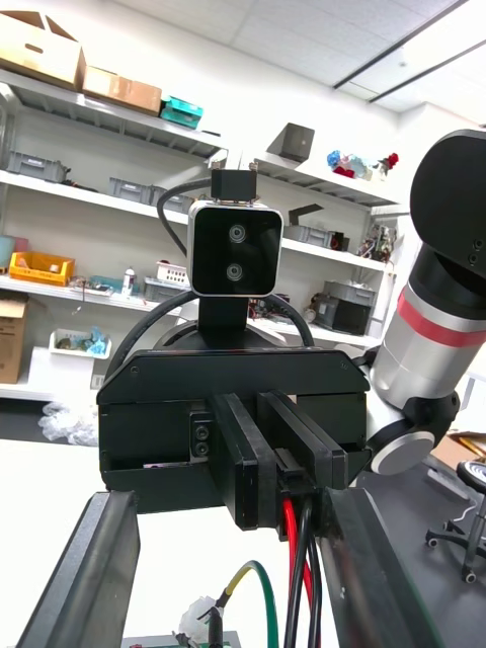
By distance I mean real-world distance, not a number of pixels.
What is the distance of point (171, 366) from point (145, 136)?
2.737 meters

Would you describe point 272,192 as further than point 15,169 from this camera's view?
Yes

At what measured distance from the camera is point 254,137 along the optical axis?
3.023 metres

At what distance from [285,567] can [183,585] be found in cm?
18.2

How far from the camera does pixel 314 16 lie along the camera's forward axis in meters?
2.491

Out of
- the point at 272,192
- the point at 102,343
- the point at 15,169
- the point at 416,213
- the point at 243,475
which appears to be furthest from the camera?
the point at 272,192

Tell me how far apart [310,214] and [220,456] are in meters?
3.218

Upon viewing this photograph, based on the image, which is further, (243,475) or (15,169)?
(15,169)

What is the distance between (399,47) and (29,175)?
2505mm

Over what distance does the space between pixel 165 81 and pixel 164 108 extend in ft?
2.362

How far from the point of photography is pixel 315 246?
9.187ft

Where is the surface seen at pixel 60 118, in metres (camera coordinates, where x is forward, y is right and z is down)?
(2.517, -1.147, -1.305)

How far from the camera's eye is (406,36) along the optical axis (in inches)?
100.30

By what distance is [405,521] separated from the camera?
2221 mm

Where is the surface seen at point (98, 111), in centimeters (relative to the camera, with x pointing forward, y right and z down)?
(225.1, -80.5, -120.6)

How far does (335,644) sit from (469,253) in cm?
55.5

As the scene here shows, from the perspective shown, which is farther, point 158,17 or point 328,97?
point 328,97

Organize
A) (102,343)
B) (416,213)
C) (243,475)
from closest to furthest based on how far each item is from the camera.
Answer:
(243,475), (416,213), (102,343)

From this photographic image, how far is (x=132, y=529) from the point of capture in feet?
0.320

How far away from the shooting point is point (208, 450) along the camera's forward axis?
6.26 inches

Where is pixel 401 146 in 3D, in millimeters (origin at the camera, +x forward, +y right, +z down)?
(3385, 1389, -1516)

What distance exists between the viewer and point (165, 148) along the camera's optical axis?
2.743 meters

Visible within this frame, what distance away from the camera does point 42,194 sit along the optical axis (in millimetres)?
2523
